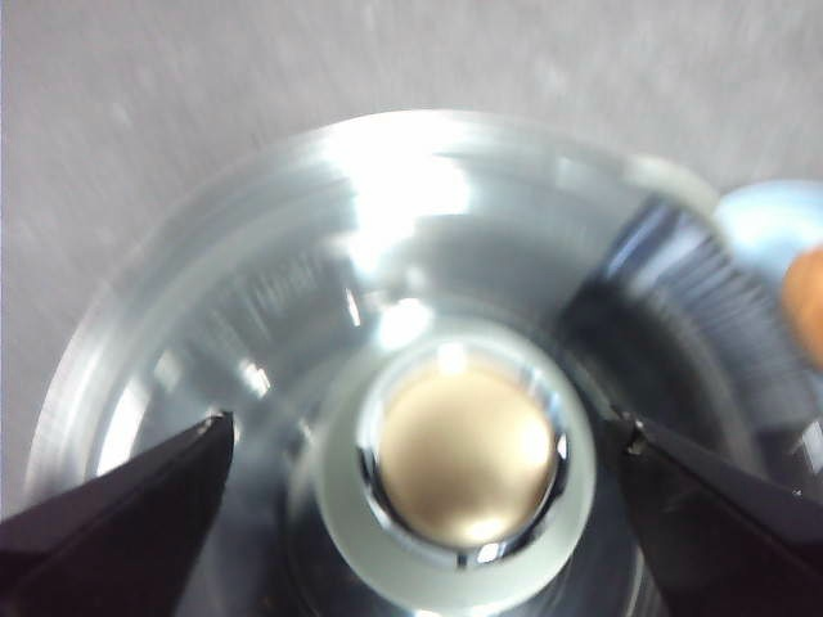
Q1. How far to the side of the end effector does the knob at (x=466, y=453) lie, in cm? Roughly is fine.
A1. 1 right

